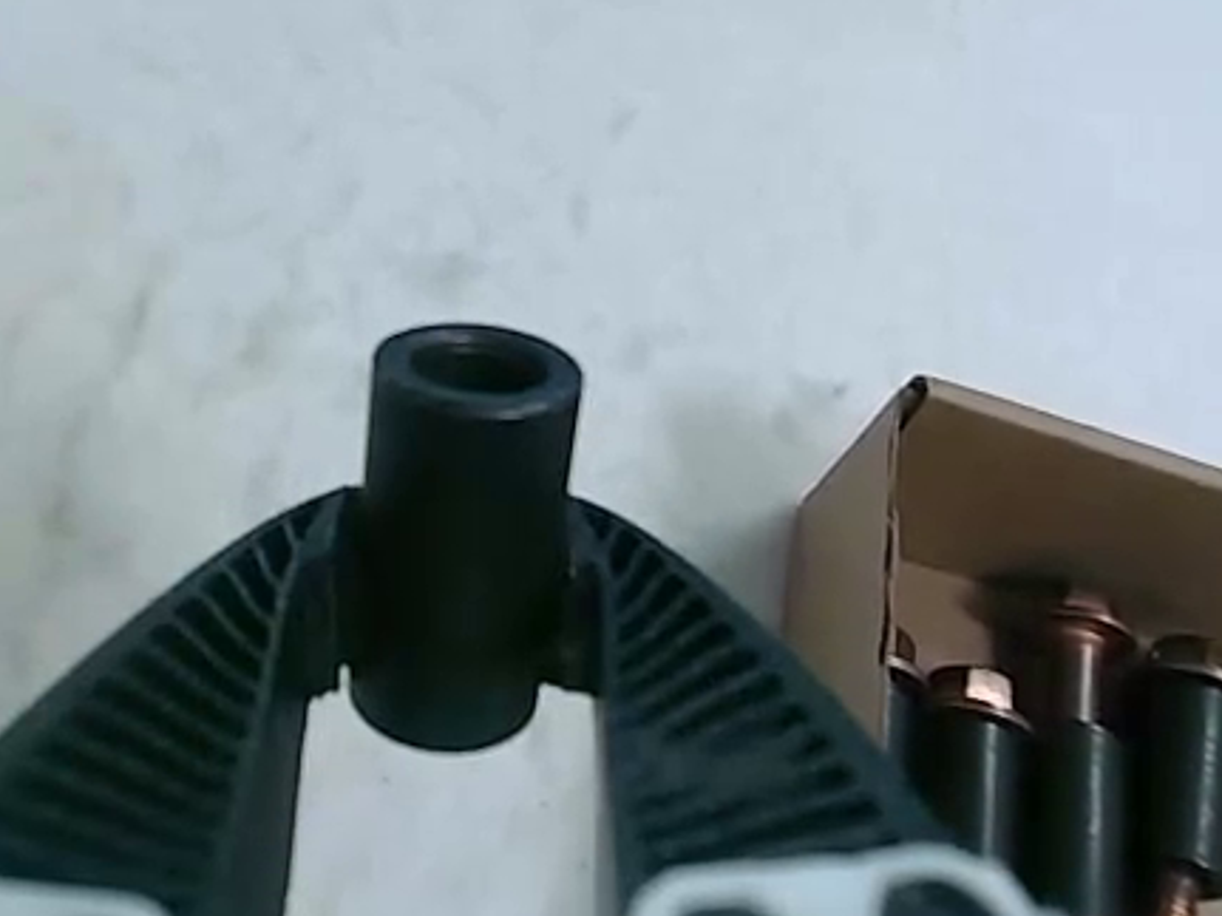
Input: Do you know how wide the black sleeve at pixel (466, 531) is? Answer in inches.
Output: 0.9 inches.
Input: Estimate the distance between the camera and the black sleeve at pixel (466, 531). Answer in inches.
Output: 4.8 inches.
